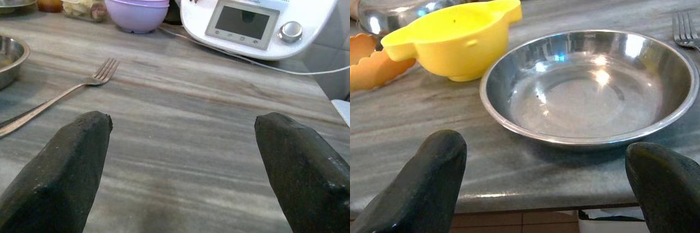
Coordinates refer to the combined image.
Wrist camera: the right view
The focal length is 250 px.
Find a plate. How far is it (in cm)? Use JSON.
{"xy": [591, 85], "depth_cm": 23.1}
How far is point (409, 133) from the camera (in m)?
0.218
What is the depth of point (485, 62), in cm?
24.5
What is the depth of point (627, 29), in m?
0.310
